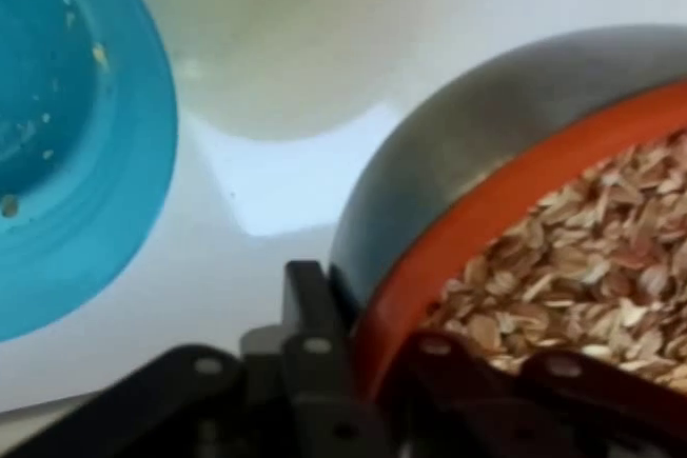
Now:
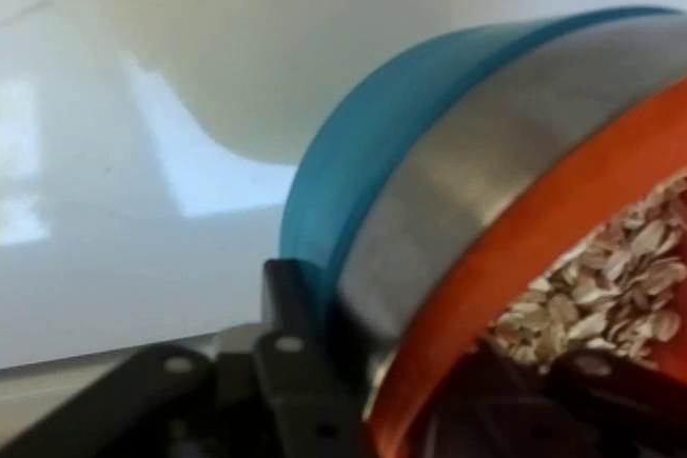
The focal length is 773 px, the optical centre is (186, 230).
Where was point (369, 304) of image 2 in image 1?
moved
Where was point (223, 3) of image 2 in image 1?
[333, 39]
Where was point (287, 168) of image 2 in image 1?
hidden
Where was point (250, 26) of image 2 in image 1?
[356, 57]
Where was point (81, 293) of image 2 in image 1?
[209, 306]
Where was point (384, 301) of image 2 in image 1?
moved
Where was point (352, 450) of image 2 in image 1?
on the gripper
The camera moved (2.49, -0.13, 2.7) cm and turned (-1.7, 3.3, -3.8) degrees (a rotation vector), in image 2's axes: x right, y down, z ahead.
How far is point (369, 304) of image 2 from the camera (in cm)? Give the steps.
Same point in image 1: it moved, so can't triangulate
Depth by eye ≈ 13.2 cm
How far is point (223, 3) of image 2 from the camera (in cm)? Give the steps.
Same point in image 1: (333, 39)
Lens distortion: small
Corrected for the turn = (333, 39) rotated by (1.7, -3.3, 3.8) degrees = (301, 25)
Parallax in x = 301 - 223 = 78 px
Pixels from centre = 301 - 186 = 115 px
Depth = (focal length * move right - pixels from centre * move ahead) / parallax = (773 * 2.49 - 115 * 2.7) / 78 = (1924.77 - 310.5) / 78 = 1614.27 / 78 = 20.7 cm
